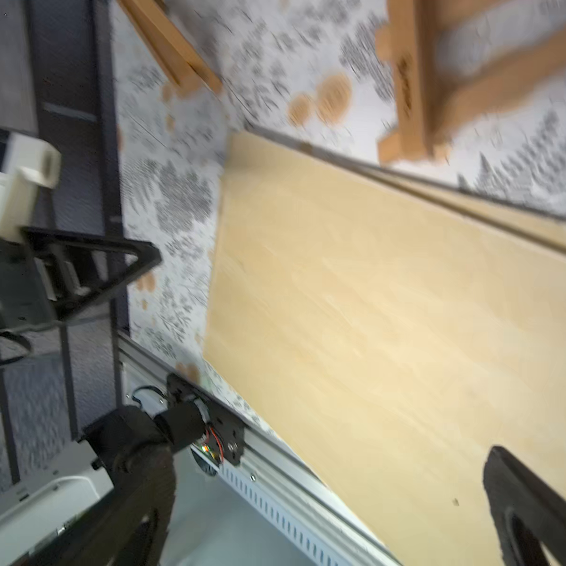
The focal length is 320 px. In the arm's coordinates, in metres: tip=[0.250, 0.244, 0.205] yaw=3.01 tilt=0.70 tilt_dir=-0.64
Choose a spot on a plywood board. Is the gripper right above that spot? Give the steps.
Plywood board: at (408, 335)
Going straight down, the gripper lands at: (474, 325)
Offset right in the image ≈ -0.052 m
Offset up in the image ≈ -0.016 m
Image right, in the arm's axes = (cos(yaw), sin(yaw)) = (cos(3.01), sin(3.01)) = (-0.991, 0.131)
Image up, in the arm's axes = (-sin(yaw), cos(yaw)) = (-0.131, -0.991)
Move = offset right × image right + offset up × image up = -0.052 × (-0.991, 0.131) + (-0.016) × (-0.131, -0.991) = (0.054, 0.009) m
Goal = tip + move = (0.250, 0.244) + (0.054, 0.009) = (0.304, 0.253) m
Length of the move = √(0.054² + 0.009²) = 0.055 m
Lined up (within 0.02 m)? 0.055 ≥ 0.02, so no
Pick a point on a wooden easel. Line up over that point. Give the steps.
Wooden easel: at (178, 60)
Going straight down, the gripper lands at: (474, 325)
Offset right in the image ≈ -0.321 m
Offset up in the image ≈ 0.249 m
Image right, in the arm's axes = (cos(yaw), sin(yaw)) = (cos(3.01), sin(3.01)) = (-0.991, 0.131)
Image up, in the arm's axes = (-sin(yaw), cos(yaw)) = (-0.131, -0.991)
Move = offset right × image right + offset up × image up = -0.321 × (-0.991, 0.131) + 0.249 × (-0.131, -0.991) = (0.285, -0.289) m
Goal = tip + move = (0.250, 0.244) + (0.285, -0.289) = (0.535, -0.045) m
Length of the move = √(0.285² + (-0.289)²) = 0.406 m
Already lined up (within 0.02 m)? 0.406 ≥ 0.02, so no
